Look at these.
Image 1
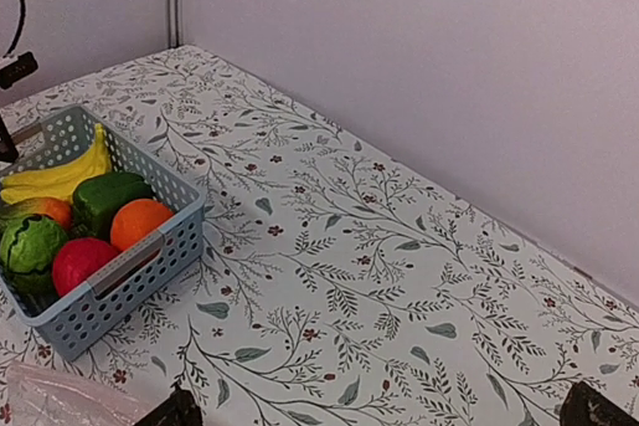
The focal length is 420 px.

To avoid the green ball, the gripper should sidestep right.
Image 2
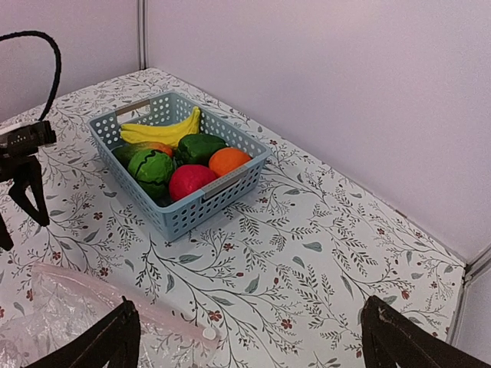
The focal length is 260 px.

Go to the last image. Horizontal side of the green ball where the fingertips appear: right
